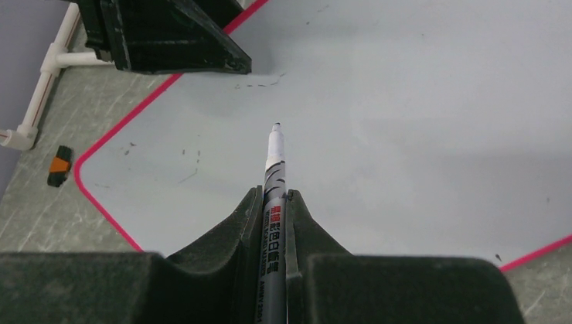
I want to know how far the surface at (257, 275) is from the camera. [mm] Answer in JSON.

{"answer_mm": 104}

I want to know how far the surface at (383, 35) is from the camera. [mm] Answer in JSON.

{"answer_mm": 236}

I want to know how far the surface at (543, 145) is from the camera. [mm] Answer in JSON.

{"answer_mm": 241}

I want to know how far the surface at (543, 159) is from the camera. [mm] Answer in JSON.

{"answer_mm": 245}

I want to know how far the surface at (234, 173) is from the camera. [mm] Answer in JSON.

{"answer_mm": 291}

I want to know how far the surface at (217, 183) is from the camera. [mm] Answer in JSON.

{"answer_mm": 295}

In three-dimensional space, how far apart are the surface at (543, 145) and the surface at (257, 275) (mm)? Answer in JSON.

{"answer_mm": 244}

